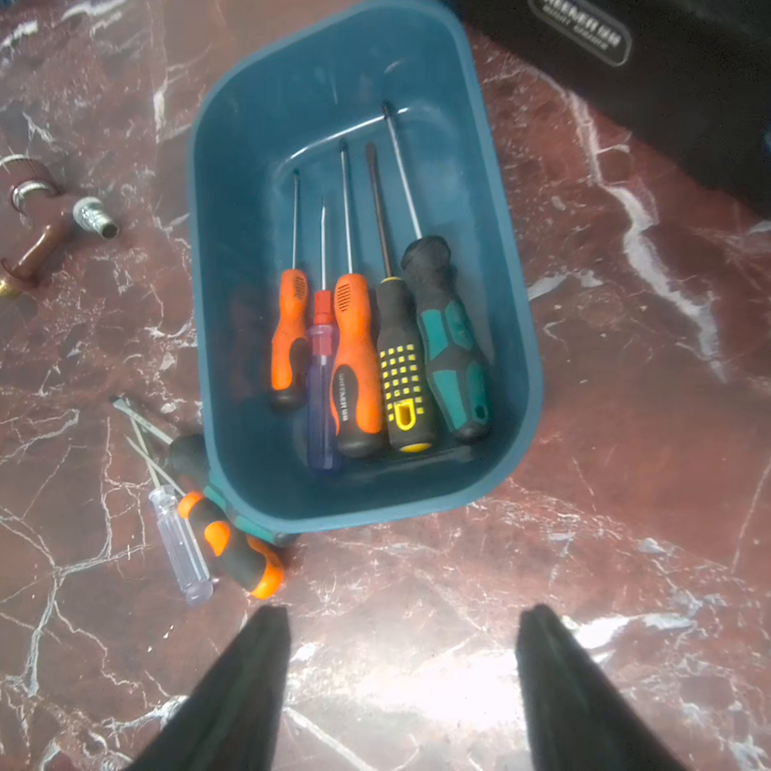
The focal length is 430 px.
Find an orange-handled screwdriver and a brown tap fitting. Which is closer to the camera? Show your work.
Orange-handled screwdriver: at (292, 351), depth ≈ 26.0 cm
Brown tap fitting: at (53, 210), depth ≈ 34.8 cm
Depths: 26.0 < 34.8
Closer: orange-handled screwdriver
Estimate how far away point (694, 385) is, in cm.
22.0
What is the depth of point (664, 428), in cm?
22.1
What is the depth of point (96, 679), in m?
0.296
